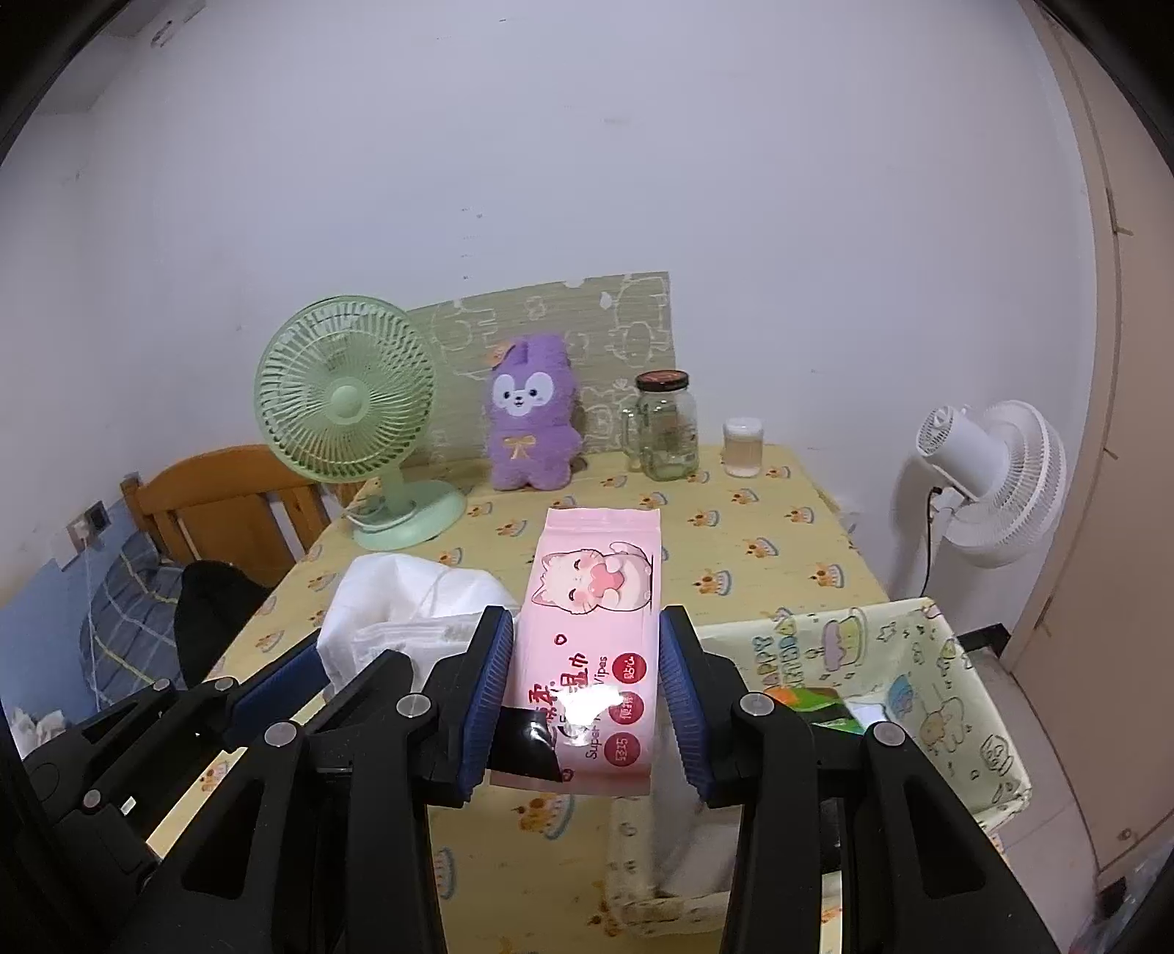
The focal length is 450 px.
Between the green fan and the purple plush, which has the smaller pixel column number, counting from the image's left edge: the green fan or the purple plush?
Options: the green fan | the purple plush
the green fan
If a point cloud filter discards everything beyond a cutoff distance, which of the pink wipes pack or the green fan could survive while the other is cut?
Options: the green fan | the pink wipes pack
the pink wipes pack
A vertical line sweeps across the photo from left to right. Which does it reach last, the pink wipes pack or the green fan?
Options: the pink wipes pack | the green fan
the pink wipes pack
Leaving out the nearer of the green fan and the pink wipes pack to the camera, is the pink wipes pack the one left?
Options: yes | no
no
